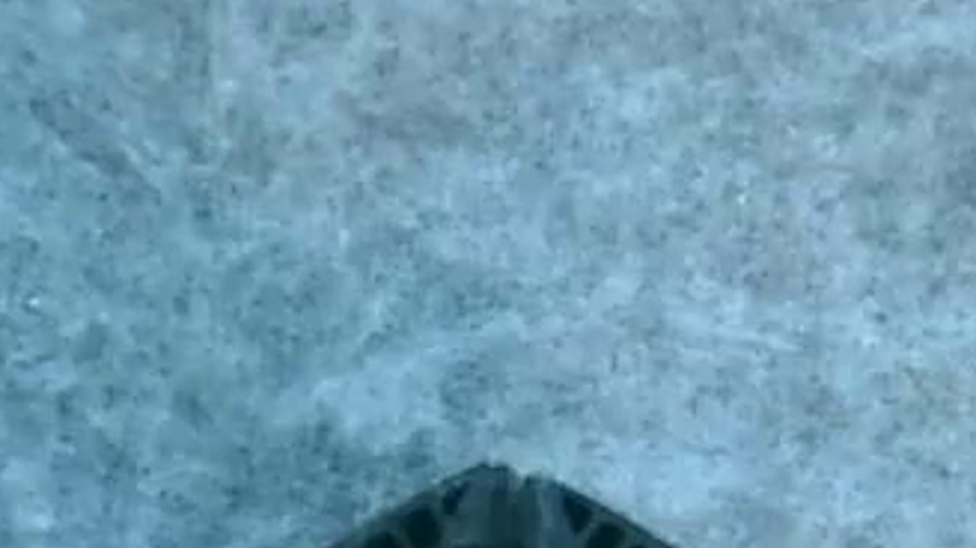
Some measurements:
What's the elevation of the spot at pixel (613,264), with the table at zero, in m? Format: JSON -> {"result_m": 0.00}
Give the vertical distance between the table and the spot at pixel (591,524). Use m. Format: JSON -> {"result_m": 0.02}
